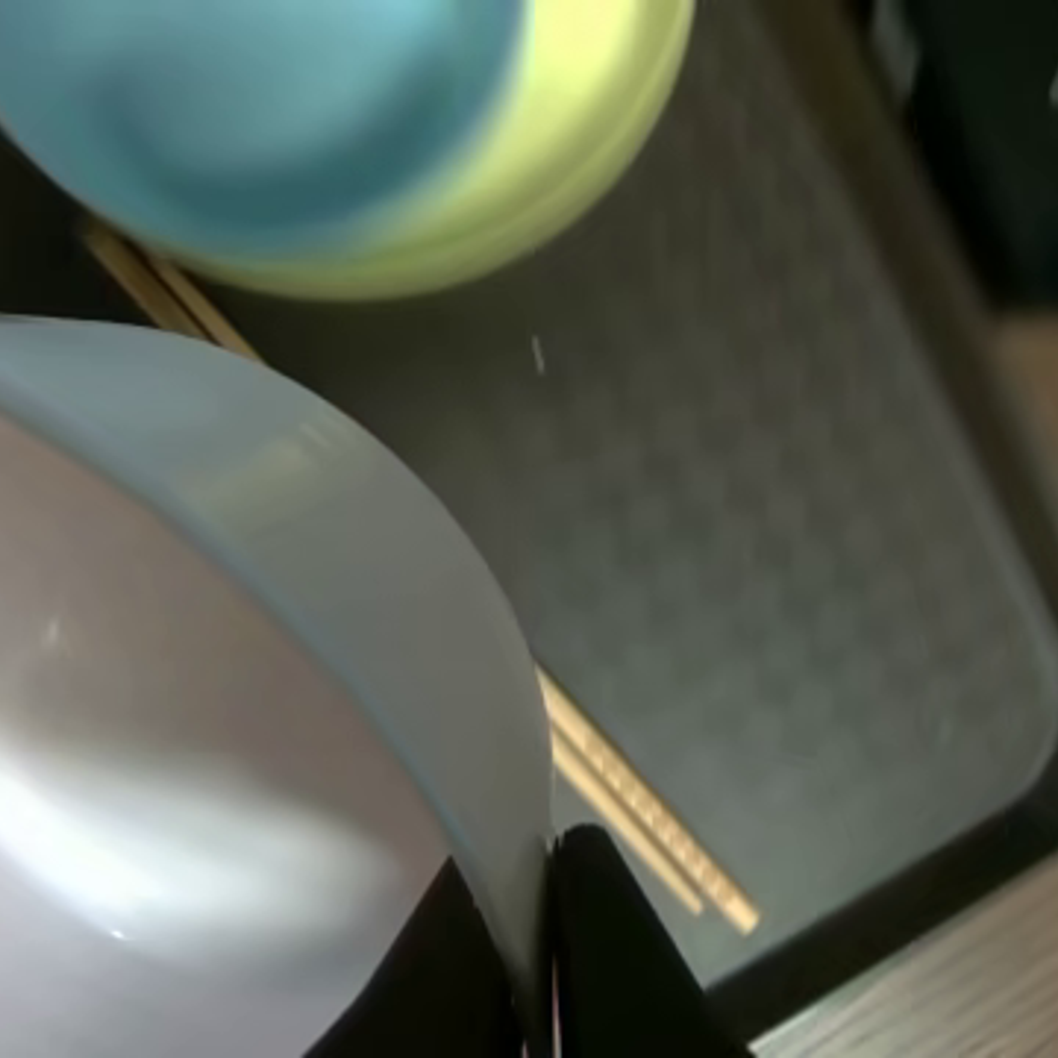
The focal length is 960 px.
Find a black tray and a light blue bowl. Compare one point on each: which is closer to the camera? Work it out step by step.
Black tray: pixel (695, 412), depth ≈ 26.8 cm
Light blue bowl: pixel (236, 119), depth ≈ 24.1 cm
Depths: 24.1 < 26.8
Closer to the camera: light blue bowl
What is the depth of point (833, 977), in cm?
26.8
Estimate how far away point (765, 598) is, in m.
0.27
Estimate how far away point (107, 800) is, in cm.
11.4
